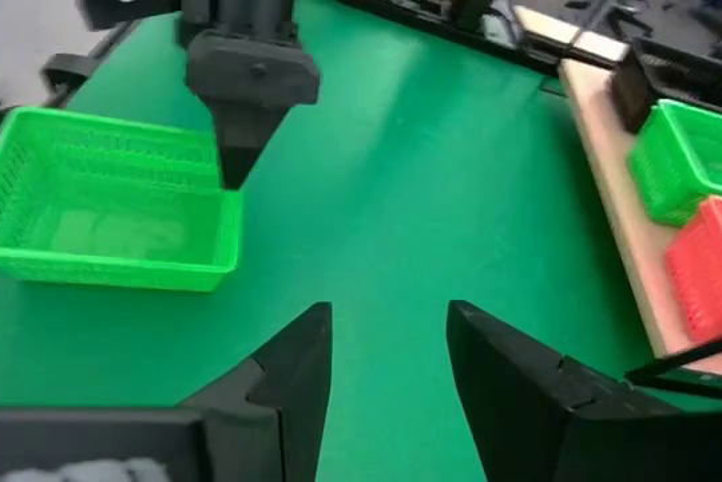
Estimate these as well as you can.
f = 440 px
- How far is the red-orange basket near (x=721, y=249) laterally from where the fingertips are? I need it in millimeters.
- 267 mm to the right
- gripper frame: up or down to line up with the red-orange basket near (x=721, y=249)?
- Down
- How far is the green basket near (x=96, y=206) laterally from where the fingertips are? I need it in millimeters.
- 201 mm to the left
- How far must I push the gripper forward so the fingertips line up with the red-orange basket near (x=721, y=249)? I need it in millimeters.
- Around 204 mm
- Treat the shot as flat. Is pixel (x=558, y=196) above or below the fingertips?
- Above
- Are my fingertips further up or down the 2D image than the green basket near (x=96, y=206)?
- Down
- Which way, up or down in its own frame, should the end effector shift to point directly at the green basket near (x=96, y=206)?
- Down
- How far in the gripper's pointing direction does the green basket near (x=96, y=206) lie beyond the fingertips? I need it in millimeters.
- Around 221 mm
